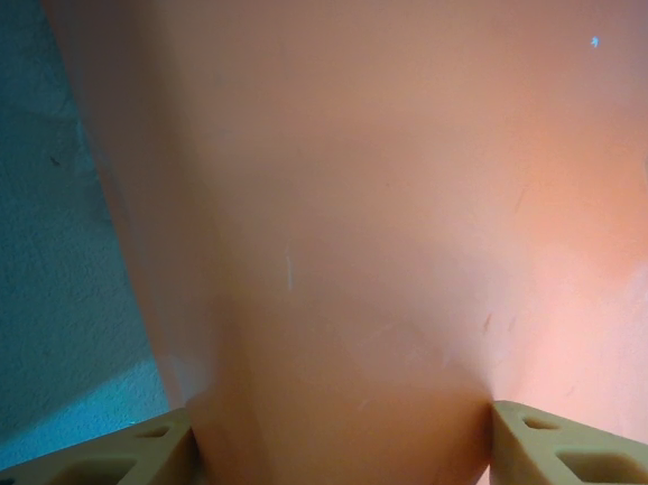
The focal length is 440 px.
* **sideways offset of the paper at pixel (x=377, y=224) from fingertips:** Right 5 mm
